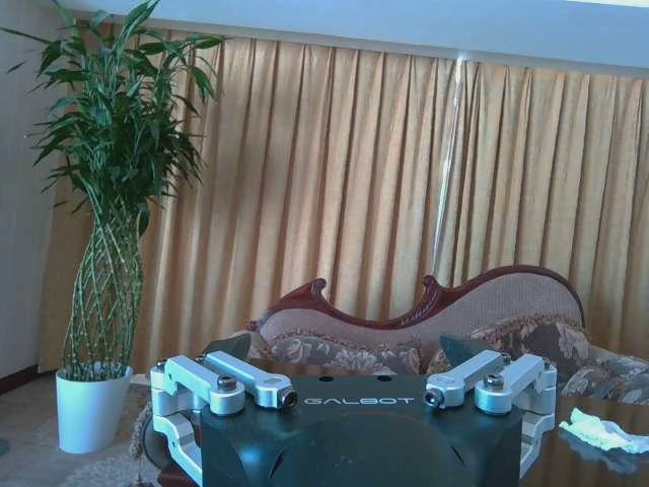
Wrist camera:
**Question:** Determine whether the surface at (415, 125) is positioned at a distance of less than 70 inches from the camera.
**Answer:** No.

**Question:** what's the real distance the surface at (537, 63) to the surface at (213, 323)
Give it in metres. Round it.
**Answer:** 2.70 metres.

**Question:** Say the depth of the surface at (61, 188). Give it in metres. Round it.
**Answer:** 2.59 metres.

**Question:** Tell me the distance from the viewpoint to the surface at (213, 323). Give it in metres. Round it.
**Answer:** 2.64 metres.

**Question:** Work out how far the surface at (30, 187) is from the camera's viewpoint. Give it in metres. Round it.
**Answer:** 2.40 metres.

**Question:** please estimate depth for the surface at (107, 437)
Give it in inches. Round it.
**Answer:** 75 inches.

